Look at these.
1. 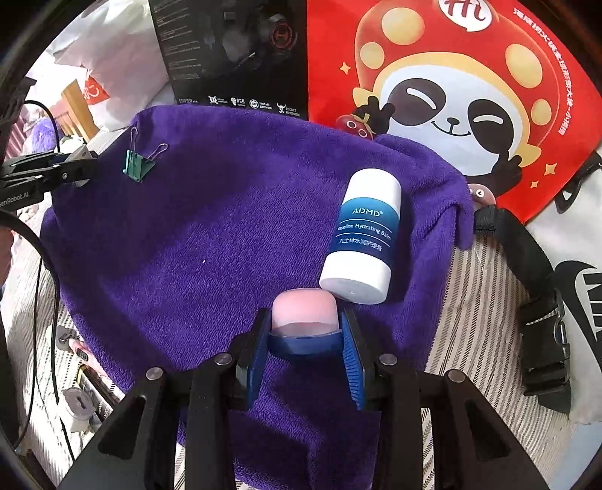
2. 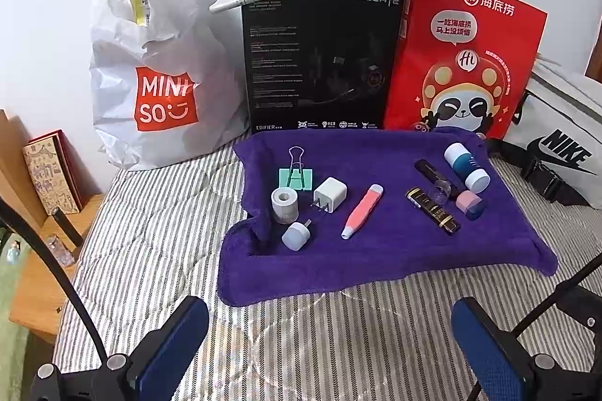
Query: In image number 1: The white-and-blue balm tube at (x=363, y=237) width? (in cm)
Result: I'd estimate 3.3 centimeters.
